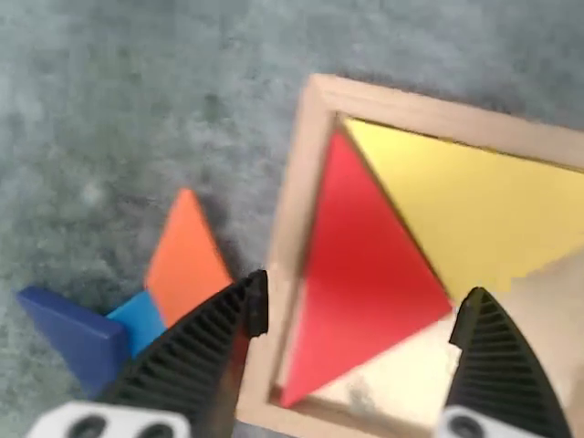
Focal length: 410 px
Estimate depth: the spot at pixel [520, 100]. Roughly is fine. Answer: It's roughly 14 cm from the lens.
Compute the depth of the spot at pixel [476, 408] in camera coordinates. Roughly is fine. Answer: It's roughly 8 cm from the lens.
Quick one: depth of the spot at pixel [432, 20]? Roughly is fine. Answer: Roughly 14 cm.
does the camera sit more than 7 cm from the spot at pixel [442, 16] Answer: Yes.
